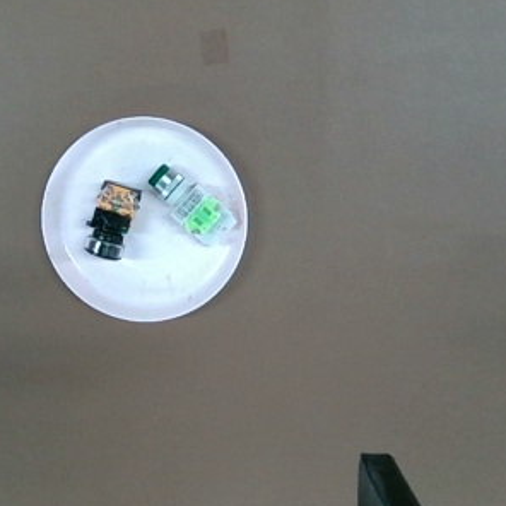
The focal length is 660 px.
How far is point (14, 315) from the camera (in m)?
0.63
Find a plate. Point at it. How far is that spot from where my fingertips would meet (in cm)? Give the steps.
Where the fingertips would meet: at (167, 471), depth ≈ 16.4 cm
Plate: at (166, 274), depth ≈ 61.6 cm
Forward = object depth − fingertip depth = 61.6 − 16.4 = 45.2 cm
Right of the fingertips ≈ -2.9 cm
Down from the fingertips ≈ -1.3 cm
Straight-line distance = √(forward² + right² + down²) = √(45.2² + (-2.9)² + (-1.3)²) = 45.3 cm
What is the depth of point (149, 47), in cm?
59.5
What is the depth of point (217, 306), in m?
0.62
